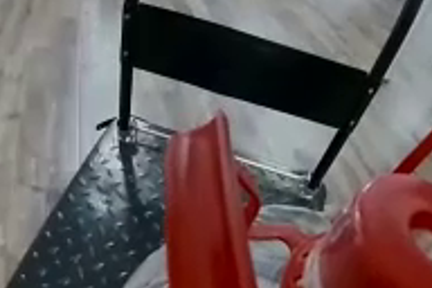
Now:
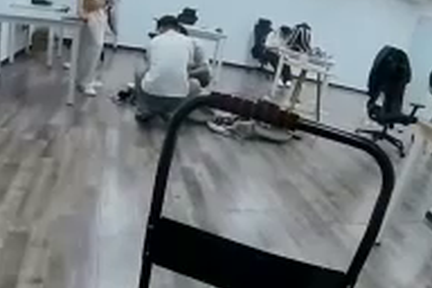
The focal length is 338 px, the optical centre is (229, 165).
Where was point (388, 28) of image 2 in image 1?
out of view
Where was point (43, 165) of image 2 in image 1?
[15, 1]
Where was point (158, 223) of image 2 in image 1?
[137, 12]
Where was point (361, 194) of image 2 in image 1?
[371, 33]
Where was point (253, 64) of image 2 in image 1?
out of view
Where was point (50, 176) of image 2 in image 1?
[23, 11]
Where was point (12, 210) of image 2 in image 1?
out of view
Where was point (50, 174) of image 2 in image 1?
[23, 9]
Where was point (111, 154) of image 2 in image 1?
out of view
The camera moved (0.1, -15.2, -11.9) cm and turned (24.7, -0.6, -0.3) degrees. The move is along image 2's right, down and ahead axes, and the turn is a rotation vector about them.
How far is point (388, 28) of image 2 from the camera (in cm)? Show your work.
Same point in image 1: out of view, so can't triangulate
Depth ≈ 622.3 cm
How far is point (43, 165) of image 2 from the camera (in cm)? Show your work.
Same point in image 1: (15, 1)
Lens distortion: too large to triangulate
Depth ≈ 182.1 cm
